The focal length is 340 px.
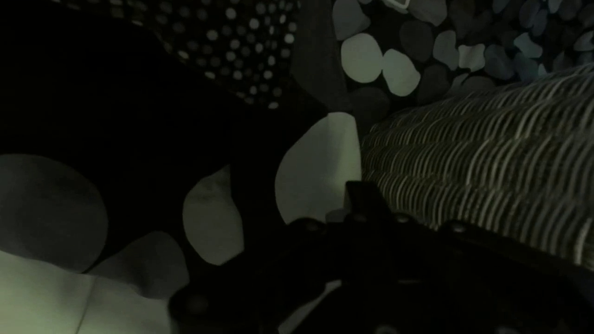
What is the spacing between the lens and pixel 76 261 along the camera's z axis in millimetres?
237

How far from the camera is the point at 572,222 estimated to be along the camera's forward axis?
0.500ft

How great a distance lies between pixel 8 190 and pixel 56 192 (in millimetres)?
24

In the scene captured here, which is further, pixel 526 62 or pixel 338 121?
pixel 526 62

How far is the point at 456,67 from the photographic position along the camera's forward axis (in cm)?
44.0

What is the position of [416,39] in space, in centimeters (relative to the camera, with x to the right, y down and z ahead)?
(14.1, -15.5, 40.9)

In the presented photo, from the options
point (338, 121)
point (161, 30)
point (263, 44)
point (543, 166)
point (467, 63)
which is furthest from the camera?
point (467, 63)

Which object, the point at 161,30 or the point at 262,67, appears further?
the point at 262,67

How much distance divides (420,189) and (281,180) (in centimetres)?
10.6

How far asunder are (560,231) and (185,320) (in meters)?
0.165

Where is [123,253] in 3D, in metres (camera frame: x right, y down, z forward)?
(-0.135, 0.065, 0.262)

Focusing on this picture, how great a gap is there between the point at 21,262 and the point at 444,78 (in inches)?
18.38

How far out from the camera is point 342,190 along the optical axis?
282mm

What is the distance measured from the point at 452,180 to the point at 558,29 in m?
0.524

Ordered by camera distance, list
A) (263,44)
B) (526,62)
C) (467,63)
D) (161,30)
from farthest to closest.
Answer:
(526,62) → (467,63) → (263,44) → (161,30)

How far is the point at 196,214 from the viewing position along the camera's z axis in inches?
11.28

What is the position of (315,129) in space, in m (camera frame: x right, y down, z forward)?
(0.013, -0.030, 0.260)

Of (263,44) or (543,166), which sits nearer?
(263,44)

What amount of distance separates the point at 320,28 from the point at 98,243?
0.229 metres

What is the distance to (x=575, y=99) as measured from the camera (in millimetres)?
186

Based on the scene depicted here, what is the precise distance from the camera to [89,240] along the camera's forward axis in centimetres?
23.5

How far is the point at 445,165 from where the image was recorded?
24.3 cm

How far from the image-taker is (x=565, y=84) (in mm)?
205
